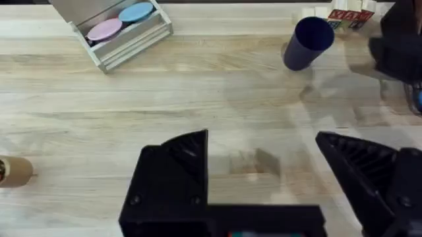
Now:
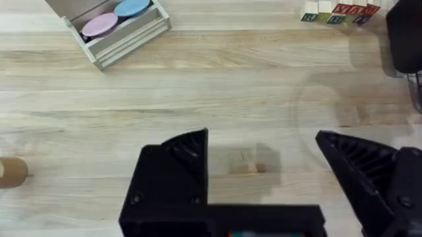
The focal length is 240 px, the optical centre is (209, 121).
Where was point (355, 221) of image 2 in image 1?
[355, 221]
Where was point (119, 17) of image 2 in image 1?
[123, 22]
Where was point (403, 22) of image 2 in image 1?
[397, 26]
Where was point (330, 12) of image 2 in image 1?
[326, 18]
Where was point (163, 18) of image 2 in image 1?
[165, 23]
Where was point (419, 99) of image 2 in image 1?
[414, 101]
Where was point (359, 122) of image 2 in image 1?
[355, 123]
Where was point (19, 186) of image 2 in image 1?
[24, 185]
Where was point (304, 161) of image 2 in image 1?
[302, 161]
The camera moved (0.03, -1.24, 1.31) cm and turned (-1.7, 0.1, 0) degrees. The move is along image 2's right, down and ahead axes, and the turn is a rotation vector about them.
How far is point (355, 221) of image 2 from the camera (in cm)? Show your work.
Match in image 1: (355, 221)
Lens distortion: small
Corrected for the turn = (355, 221) rotated by (1.7, -0.1, 0) degrees = (353, 213)
Parallax in y = 213 − 221 = -8 px, too small to triangulate
Estimated depth ≈ 46.7 cm
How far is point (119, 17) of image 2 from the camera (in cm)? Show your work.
Match in image 1: (123, 22)
Lens distortion: small
Corrected for the turn = (123, 22) rotated by (1.7, -0.1, 0) degrees = (121, 13)
Parallax in y = 13 − 17 = -4 px, too small to triangulate
Estimated depth ≈ 50.8 cm
